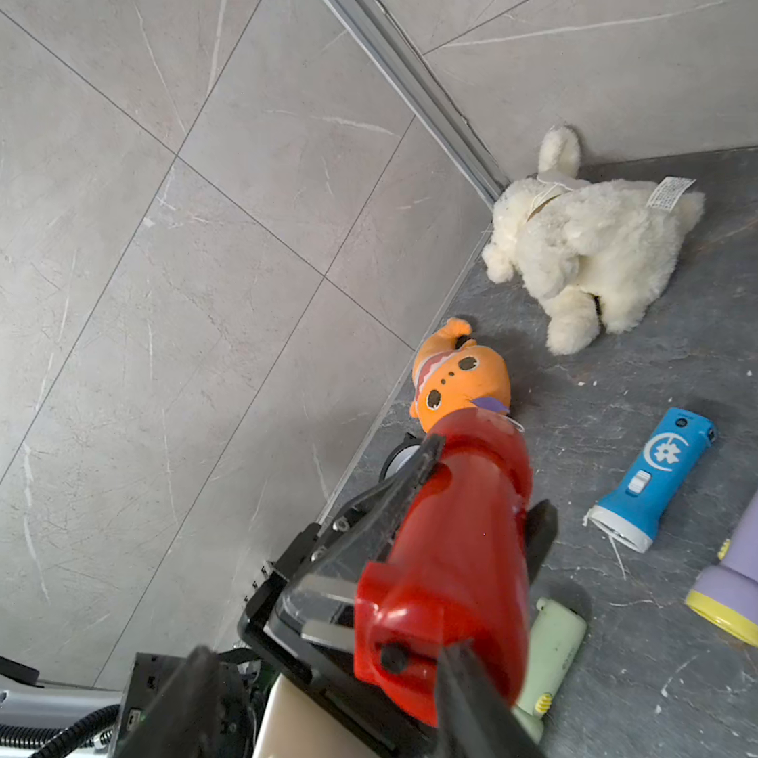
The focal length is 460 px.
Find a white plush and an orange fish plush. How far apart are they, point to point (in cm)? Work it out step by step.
White plush: at (597, 246), depth ~ 43.7 cm
Orange fish plush: at (458, 376), depth ~ 51.8 cm
Difference in the image plane ~ 15.9 cm
Depth difference = 51.8 - 43.7 = 8.1 cm
Straight-line distance = sqrt(difference in the image plane**2 + depth difference**2) = sqrt(15.9**2 + 8.1**2) = 17.8 cm
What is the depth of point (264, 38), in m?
0.572
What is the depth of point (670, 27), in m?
0.415
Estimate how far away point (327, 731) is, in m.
0.158
